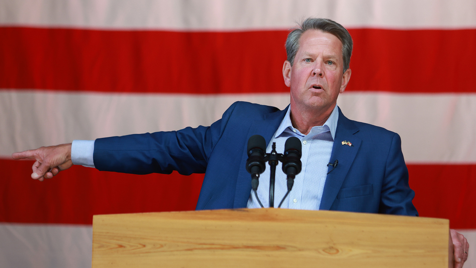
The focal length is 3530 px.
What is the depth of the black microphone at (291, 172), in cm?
880.0
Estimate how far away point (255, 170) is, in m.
8.82
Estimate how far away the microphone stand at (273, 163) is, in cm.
882.0
